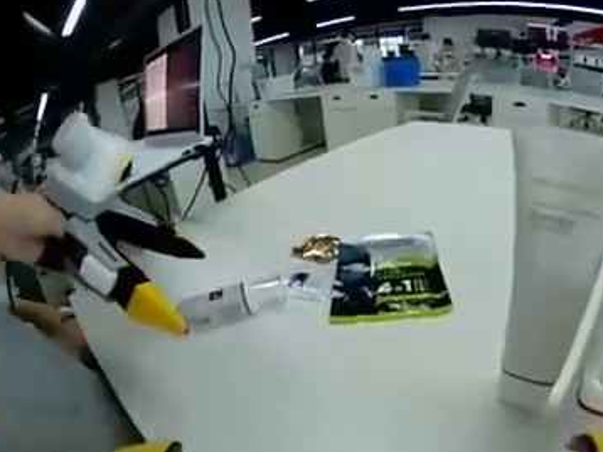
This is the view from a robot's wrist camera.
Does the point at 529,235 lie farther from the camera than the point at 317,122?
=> No.
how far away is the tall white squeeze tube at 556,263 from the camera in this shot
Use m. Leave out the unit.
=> 0.14
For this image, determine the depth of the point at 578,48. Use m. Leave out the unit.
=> 3.48
